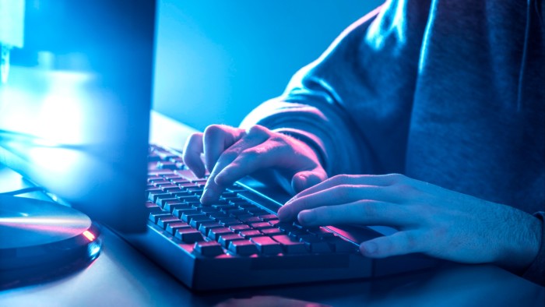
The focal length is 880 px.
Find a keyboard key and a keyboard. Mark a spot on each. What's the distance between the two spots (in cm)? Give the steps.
Keyboard key: pixel (290, 245), depth ≈ 60.0 cm
Keyboard: pixel (237, 234), depth ≈ 60.7 cm
Gap across the image ≈ 3.8 cm
Depth gap = 60.7 − 60.0 = 0.7 cm
Straight-line distance = √(gap across the image² + depth gap²) = √(3.8² + 0.7²) = 3.9 cm
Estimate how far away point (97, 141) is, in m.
0.599
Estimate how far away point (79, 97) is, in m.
0.618
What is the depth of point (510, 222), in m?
0.724
